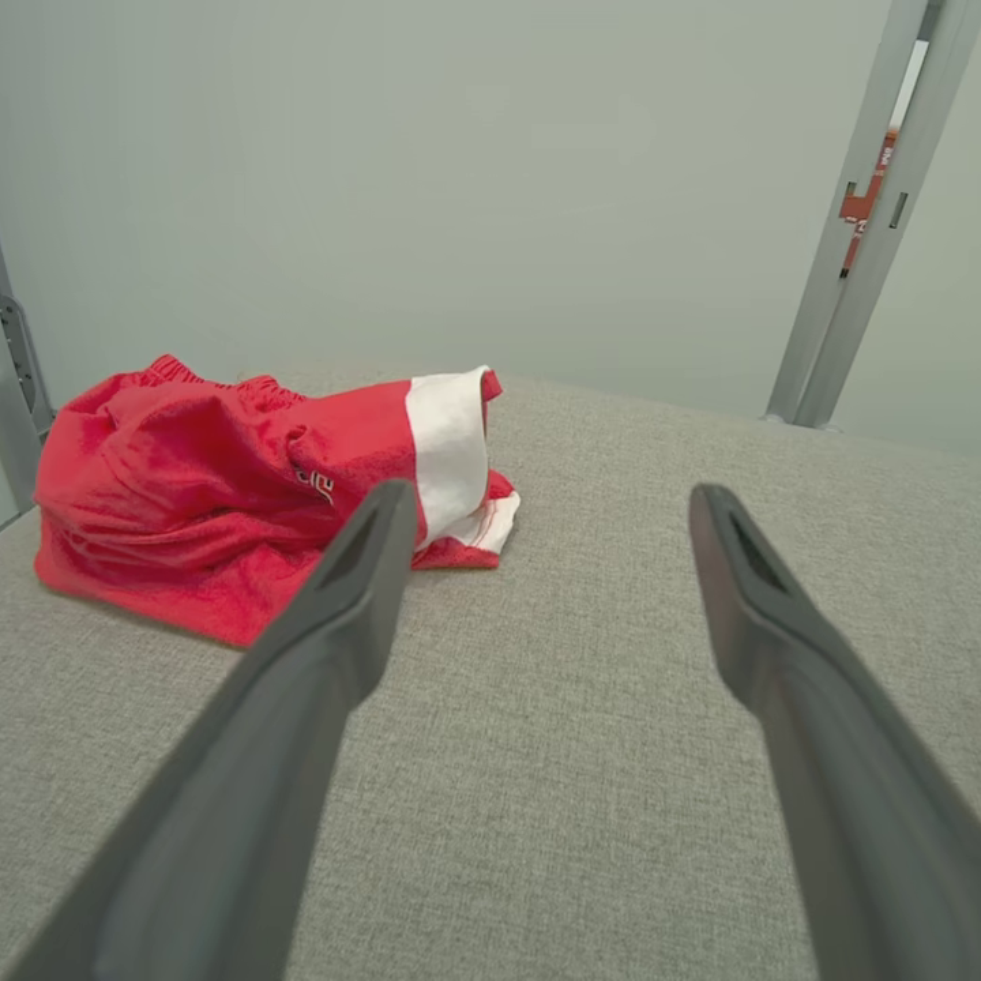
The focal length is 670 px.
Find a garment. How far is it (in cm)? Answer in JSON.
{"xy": [207, 478], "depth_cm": 25.3}
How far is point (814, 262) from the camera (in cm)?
69.2
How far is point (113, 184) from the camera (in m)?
0.753
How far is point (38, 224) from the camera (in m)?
0.789
